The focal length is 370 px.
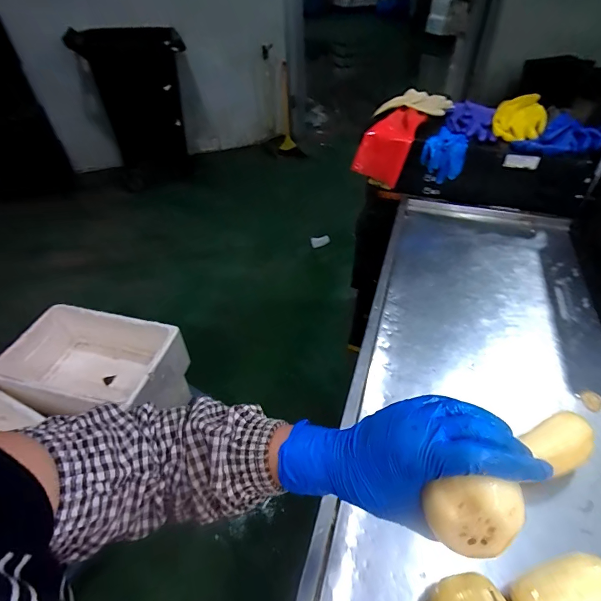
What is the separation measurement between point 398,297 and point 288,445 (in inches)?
23.09

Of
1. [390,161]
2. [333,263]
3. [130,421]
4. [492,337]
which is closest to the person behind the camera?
[130,421]

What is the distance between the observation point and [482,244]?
0.97 meters

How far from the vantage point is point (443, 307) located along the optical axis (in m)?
0.82

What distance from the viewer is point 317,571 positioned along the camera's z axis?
0.48m

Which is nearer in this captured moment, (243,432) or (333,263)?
(243,432)

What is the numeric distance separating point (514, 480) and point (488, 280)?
28.07 inches

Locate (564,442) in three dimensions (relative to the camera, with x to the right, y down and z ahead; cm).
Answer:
(38.0, 20.4, 53.6)

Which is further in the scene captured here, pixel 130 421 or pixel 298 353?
pixel 298 353

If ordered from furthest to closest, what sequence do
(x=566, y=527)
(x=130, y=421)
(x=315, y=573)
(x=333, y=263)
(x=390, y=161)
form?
1. (x=333, y=263)
2. (x=390, y=161)
3. (x=566, y=527)
4. (x=315, y=573)
5. (x=130, y=421)

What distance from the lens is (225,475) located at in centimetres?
32.1

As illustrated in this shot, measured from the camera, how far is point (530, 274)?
2.906 feet

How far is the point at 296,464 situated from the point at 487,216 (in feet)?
3.22

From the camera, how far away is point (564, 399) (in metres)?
0.66

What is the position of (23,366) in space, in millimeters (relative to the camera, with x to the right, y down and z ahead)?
(-884, 211, 1184)

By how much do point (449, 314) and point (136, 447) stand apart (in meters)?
0.68

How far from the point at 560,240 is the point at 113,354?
1445 millimetres

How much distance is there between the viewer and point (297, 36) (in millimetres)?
2282

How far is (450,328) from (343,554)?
0.47 meters

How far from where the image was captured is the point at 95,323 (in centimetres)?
127.5

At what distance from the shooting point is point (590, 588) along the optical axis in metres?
0.42

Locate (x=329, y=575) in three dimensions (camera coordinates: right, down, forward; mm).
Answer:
(37, 353, 478)

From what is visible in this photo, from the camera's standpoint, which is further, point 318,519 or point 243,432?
point 318,519
